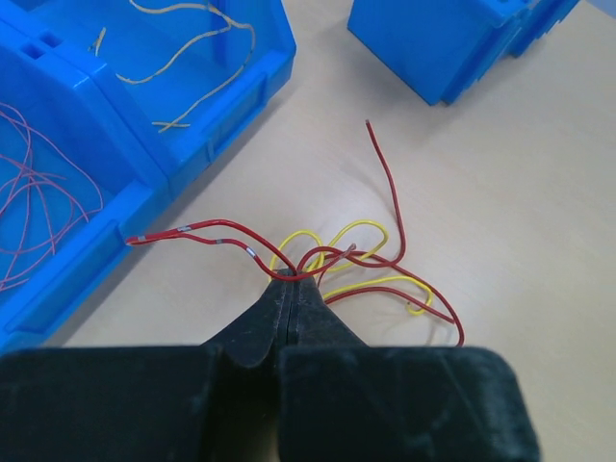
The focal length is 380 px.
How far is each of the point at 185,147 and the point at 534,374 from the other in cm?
30.1

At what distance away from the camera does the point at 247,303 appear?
264 mm

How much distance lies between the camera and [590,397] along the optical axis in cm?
28.4

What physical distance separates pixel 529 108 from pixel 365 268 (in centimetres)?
27.9

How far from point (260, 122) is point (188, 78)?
7.4 cm

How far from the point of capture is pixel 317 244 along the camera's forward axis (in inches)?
11.50

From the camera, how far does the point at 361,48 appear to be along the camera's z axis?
0.392 meters

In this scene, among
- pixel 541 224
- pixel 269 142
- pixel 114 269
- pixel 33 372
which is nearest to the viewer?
pixel 33 372

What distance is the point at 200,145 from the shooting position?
245mm

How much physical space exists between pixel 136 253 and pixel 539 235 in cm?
33.8

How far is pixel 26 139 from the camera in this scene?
270mm

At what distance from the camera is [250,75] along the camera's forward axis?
0.275 meters

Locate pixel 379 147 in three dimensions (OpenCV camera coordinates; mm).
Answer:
(63, -81, 343)

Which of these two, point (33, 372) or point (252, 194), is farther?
point (252, 194)

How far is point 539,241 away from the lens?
0.335m

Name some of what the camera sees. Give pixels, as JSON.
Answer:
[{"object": "red cable", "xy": [206, 231]}]

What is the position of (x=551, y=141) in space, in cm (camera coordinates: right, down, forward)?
(25.2, -10.0, 39.1)
